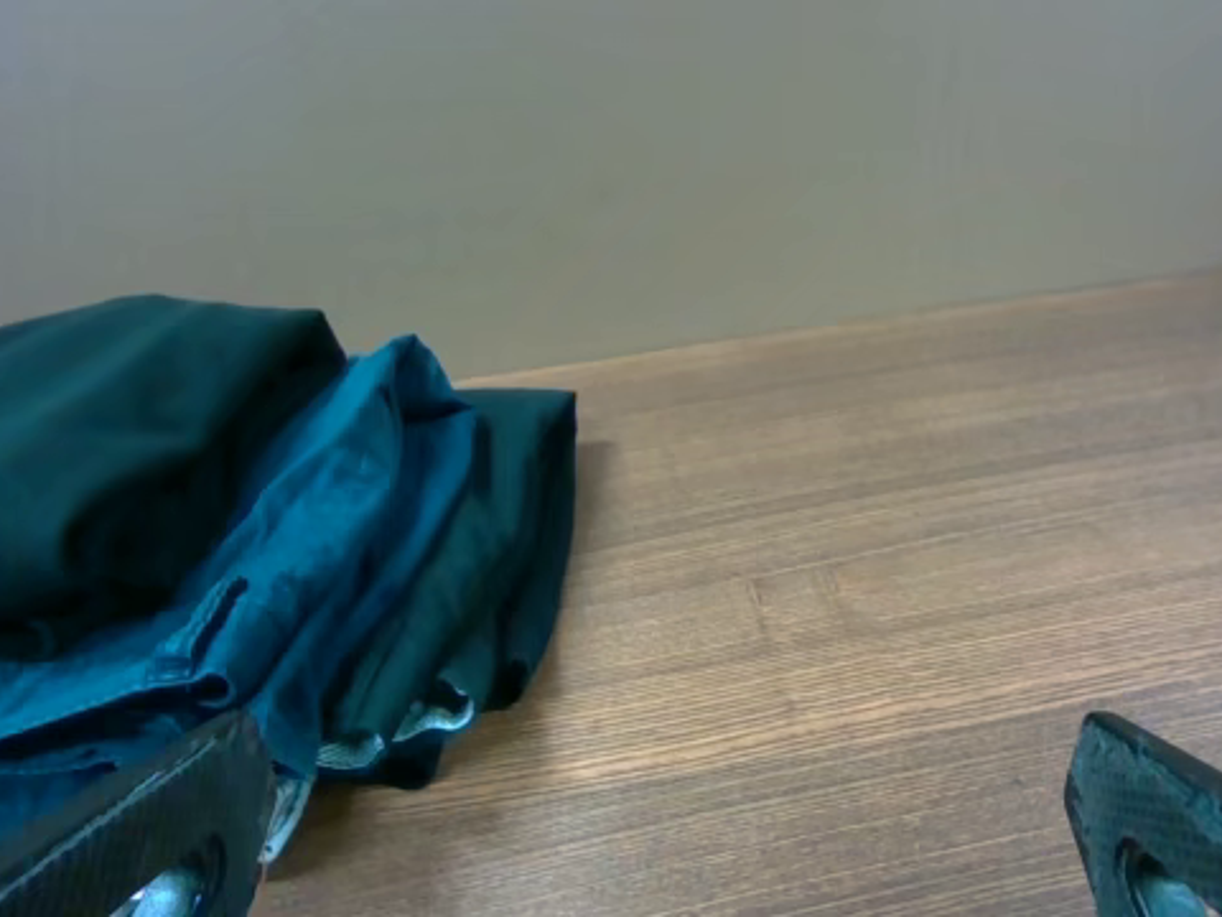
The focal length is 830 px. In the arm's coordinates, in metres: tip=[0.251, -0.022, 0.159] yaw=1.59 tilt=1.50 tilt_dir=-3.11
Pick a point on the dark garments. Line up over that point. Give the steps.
Dark garments: pixel (164, 533)
Where the gripper would land: below the picture
Gap right in the picture ≈ -0.175 m
Gap up in the picture ≈ 0.155 m
Picture right, in the arm's axes = (cos(yaw), sin(yaw)) = (cos(1.59), sin(1.59)) = (-0.019, 1.000)
Picture up, in the arm's axes = (-sin(yaw), cos(yaw)) = (-1.000, -0.019)
Move = gap right × picture right + gap up × picture up = -0.175 × (-0.019, 1.000) + 0.155 × (-1.000, -0.019) = (-0.152, -0.178) m
New position = tip + move = (0.251, -0.022) + (-0.152, -0.178) = (0.099, -0.200) m
Distance to move = √((-0.152)² + (-0.178)²) = 0.234 m
Lined up already (within 0.02 m)? 0.234 ≥ 0.02, so no
